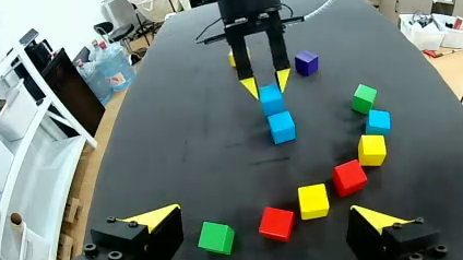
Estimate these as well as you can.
Suppose the green cube at (215, 235) stays put and the red cube at (348, 175) is blown away from it. Would the red cube at (348, 175) drift to the right in the photo? Return JSON. -> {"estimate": "yes"}
From the camera's view, to catch the yellow cube at (312, 196) before it topples sideways into the green cube at (215, 235), put the support on its left or right side? Return JSON. -> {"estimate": "left"}
If the robot grabbed at the view's centre and missed the yellow cube at (312, 196), on which side of the yellow cube at (312, 196) did that attempt land, left or right? Return JSON. -> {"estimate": "left"}
